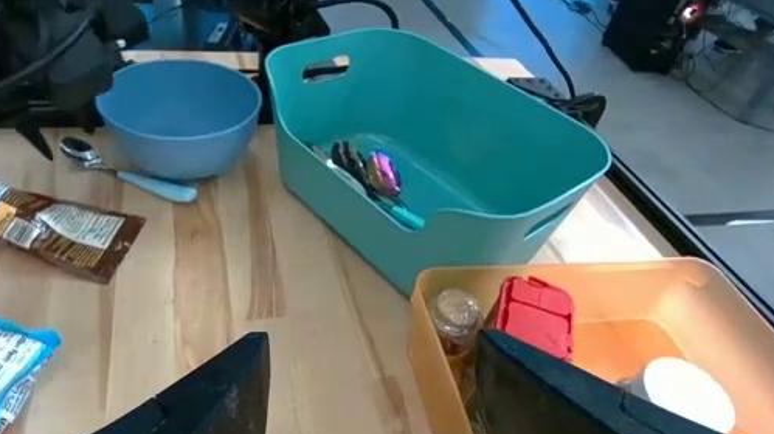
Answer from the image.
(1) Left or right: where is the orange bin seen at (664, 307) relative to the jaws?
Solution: Right
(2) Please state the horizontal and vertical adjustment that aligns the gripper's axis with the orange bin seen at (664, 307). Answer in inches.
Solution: Right 10.6 inches, then down 4.8 inches
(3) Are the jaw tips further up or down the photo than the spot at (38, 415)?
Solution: Up
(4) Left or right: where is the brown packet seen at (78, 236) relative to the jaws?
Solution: Left
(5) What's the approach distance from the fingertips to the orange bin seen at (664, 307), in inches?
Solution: Roughly 11.5 inches
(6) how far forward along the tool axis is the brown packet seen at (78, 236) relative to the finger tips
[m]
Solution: Roughly 0.303 meters
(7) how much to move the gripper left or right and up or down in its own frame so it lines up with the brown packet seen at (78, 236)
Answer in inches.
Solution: Left 8.8 inches, then down 2.5 inches
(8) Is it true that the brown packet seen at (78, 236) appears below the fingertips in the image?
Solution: No
